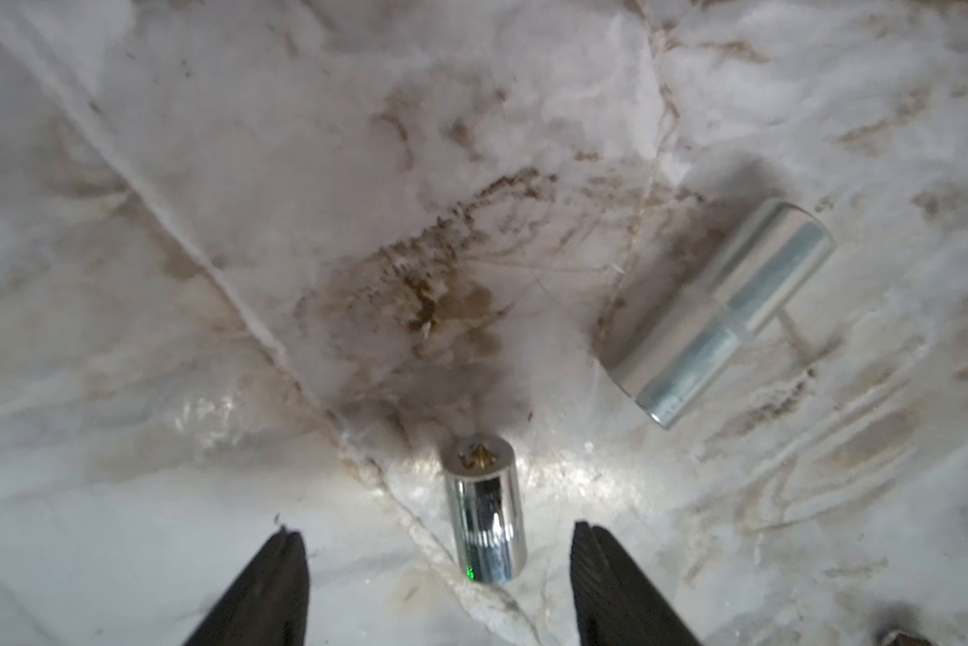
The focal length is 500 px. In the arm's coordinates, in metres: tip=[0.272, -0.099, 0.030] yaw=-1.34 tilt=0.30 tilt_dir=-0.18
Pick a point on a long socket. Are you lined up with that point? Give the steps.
Long socket: pixel (718, 311)
Spot straight below the gripper: (431, 484)
Error right in the picture ≈ 0.056 m
Error up in the picture ≈ 0.040 m
Picture right, in the arm's axes = (cos(yaw), sin(yaw)) = (cos(-1.34), sin(-1.34)) = (0.229, -0.973)
Picture up, in the arm's axes = (-sin(yaw), cos(yaw)) = (0.973, 0.229)
Move = error right * picture right + error up * picture up = 0.056 * (0.229, -0.973) + 0.040 * (0.973, 0.229) = (0.052, -0.045) m
New position = tip + move = (0.272, -0.099) + (0.052, -0.045) = (0.324, -0.144) m
Distance to move = sqrt(0.052^2 + (-0.045)^2) = 0.069 m
Lined up (within 0.02 m)? 0.069 >= 0.02, so no
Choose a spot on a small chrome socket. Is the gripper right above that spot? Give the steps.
Small chrome socket: pixel (483, 517)
Spot straight below the gripper: (431, 484)
Error right in the picture ≈ 0.009 m
Error up in the picture ≈ 0.001 m
Picture right, in the arm's axes = (cos(yaw), sin(yaw)) = (cos(-1.34), sin(-1.34)) = (0.229, -0.973)
Picture up, in the arm's axes = (-sin(yaw), cos(yaw)) = (0.973, 0.229)
Move = error right * picture right + error up * picture up = 0.009 * (0.229, -0.973) + 0.001 * (0.973, 0.229) = (0.003, -0.009) m
New position = tip + move = (0.272, -0.099) + (0.003, -0.009) = (0.275, -0.108) m
Distance to move = sqrt(0.003^2 + (-0.009)^2) = 0.009 m
Lined up (within 0.02 m)? 0.009 < 0.02, so yes
